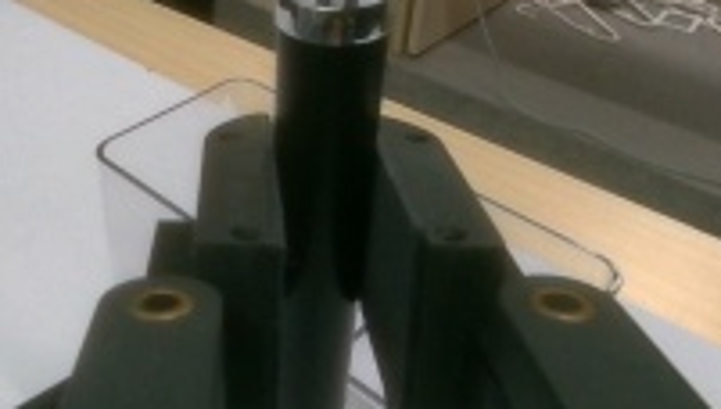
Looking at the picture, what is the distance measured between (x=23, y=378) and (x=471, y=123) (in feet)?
4.92

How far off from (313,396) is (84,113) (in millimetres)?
338

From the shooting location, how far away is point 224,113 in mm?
240

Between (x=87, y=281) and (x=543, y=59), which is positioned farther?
(x=543, y=59)

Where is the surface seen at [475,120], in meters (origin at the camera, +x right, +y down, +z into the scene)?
(0.240, -0.185, 1.724)

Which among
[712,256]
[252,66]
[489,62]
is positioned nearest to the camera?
[712,256]

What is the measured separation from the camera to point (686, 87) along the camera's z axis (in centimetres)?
192.1

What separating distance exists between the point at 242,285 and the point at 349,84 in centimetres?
2.1

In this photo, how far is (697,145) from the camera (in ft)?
5.65

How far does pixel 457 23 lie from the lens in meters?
2.00

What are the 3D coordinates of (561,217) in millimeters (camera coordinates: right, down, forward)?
(97, 5, 406)

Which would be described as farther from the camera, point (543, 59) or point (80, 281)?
point (543, 59)

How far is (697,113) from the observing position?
1827 mm

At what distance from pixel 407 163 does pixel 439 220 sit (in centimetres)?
1.2

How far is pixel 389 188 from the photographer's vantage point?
0.276 feet

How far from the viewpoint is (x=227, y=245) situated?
74mm

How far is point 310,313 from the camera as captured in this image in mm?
93

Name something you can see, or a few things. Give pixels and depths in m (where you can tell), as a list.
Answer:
- brush (321, 163): 0.081 m
- box (202, 156)
